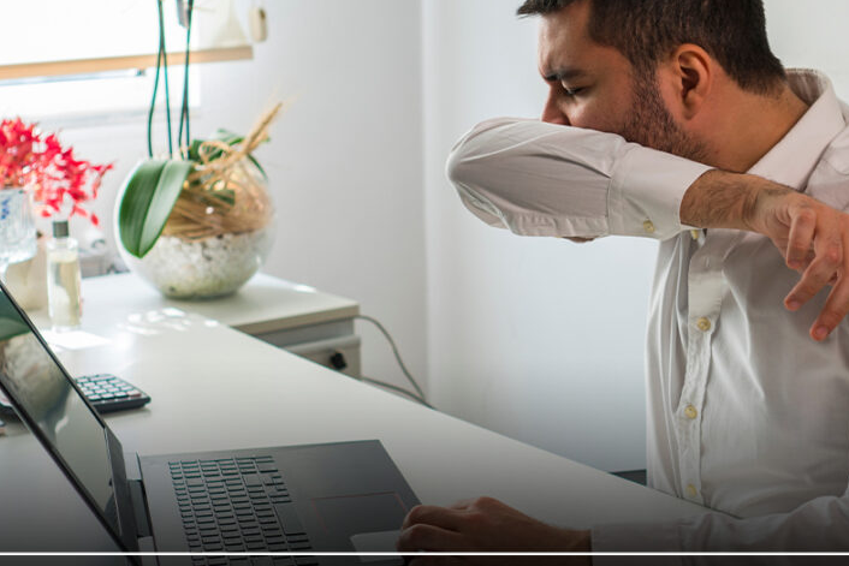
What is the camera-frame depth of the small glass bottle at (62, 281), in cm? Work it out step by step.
Edge pixels: (62, 219), (66, 330)
True size across the line of sight ≈ 16.3 cm
Size in the image = √((66 − 62)² + (330 − 219)²) = 111 px
Focal length ≈ 1080 px
Distance = focal length × true size / size in the image = 1080 × 16.3 / 111 = 158.6 cm
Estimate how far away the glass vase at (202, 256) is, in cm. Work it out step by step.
Edge pixels: (119, 253), (270, 238)
True size across the line of sight ≈ 24.9 cm
Size in the image = √((270 − 119)² + (253 − 238)²) = 152 px
Distance = focal length × true size / size in the image = 1080 × 24.9 / 152 = 176.9 cm
